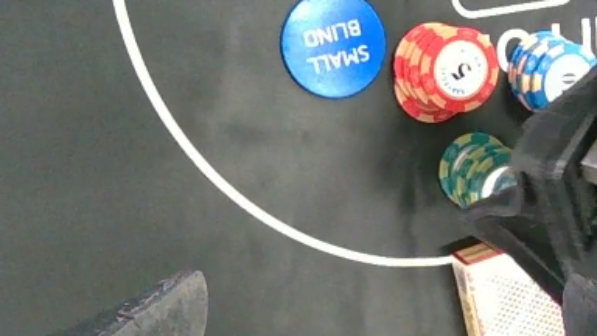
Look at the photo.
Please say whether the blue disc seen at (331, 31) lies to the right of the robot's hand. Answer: No
